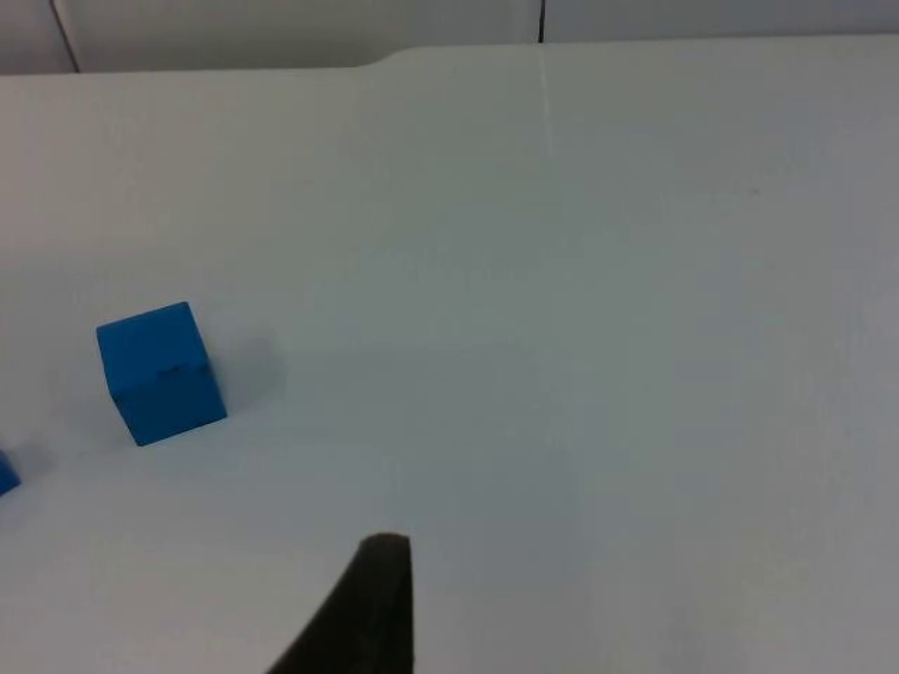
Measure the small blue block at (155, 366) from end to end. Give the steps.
Real size ≈ 6.7 cm
Edges: (139, 315), (178, 433)
Size in the image = √((178 − 139)² + (433 − 315)²) = 124 px
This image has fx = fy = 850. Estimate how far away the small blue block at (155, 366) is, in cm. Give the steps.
Distance = focal length × real size ÷ size in the image = 850 × 6.7 ÷ 124 = 45.9 cm
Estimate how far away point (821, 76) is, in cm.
69.2
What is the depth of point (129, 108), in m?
0.677
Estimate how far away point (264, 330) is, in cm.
52.2
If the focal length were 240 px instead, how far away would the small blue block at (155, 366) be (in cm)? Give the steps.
Distance = focal length × real size ÷ size in the image = 240 × 6.7 ÷ 124 = 13.0 cm
